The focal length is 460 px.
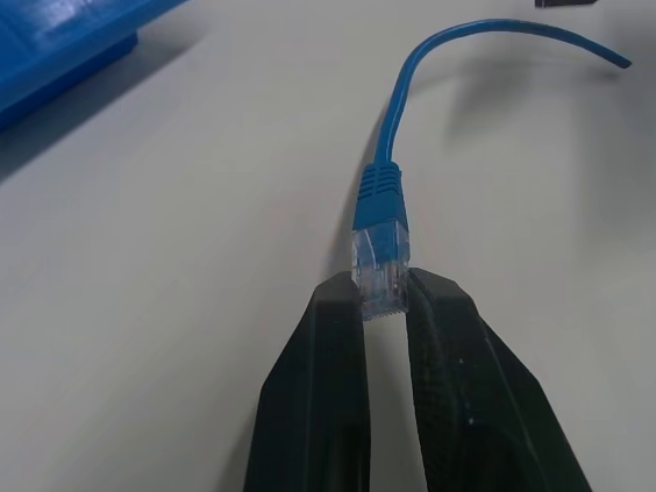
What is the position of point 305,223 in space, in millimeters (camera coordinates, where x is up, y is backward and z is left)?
(6, -131, 6)

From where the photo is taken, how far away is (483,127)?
0.16 metres

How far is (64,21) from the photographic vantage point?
0.14 m

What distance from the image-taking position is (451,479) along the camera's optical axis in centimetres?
6.3

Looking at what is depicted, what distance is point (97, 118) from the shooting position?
0.529 feet

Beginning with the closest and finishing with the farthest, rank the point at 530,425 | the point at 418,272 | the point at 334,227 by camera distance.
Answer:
the point at 530,425
the point at 418,272
the point at 334,227

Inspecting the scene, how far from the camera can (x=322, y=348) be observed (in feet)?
0.23

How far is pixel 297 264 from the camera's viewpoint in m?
0.12

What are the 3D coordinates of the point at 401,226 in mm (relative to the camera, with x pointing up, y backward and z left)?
(4, -101, -16)

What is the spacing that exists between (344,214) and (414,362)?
62mm

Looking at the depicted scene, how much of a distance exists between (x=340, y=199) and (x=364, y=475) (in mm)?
87

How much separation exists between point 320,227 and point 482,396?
3.03 inches

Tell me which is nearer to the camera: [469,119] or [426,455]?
[426,455]

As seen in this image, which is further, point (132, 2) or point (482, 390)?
point (132, 2)

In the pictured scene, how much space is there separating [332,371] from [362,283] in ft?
0.10

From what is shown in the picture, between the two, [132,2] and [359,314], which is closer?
[359,314]

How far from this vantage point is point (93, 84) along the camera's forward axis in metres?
0.17

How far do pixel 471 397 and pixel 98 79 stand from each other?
6.85 inches

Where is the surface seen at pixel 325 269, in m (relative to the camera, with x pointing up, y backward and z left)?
(-0.006, -0.123, 0.001)

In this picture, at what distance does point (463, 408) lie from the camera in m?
0.06

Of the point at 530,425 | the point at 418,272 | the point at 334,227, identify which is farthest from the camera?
the point at 334,227

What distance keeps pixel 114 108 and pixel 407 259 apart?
12.6cm

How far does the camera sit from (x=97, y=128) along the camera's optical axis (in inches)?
6.23
